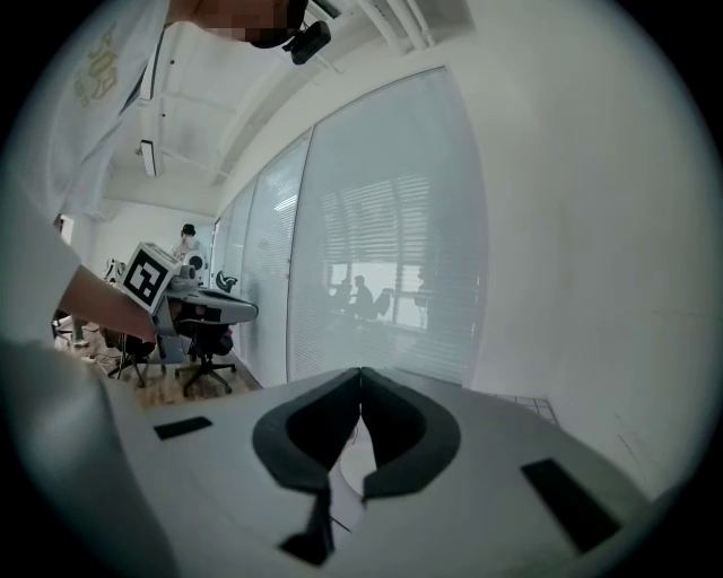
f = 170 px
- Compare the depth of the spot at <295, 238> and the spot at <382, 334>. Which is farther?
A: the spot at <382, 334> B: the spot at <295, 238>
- B
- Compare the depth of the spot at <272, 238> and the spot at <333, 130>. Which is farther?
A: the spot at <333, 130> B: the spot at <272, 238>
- B
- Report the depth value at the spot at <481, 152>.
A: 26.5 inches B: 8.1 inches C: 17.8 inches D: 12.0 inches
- C
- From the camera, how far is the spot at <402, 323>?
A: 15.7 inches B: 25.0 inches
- B
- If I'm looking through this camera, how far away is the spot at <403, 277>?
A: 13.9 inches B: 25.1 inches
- B
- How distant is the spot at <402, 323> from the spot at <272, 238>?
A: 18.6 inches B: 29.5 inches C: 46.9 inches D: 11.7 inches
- C
